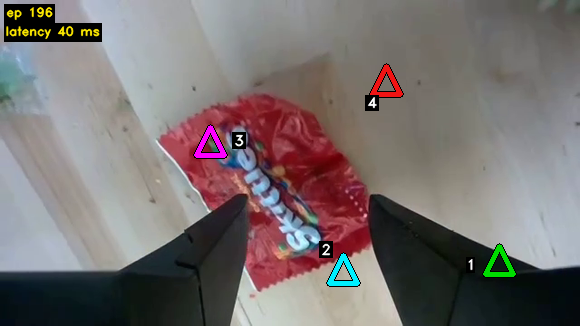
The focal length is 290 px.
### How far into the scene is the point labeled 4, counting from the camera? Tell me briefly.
Approximately 11.3 cm.

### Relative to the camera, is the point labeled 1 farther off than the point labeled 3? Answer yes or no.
No.

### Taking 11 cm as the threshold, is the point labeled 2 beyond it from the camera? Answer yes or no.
Yes.

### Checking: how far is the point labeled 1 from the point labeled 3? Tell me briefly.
Estimated: 10.1 cm.

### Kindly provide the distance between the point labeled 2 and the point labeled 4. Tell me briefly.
Close to 8.3 cm.

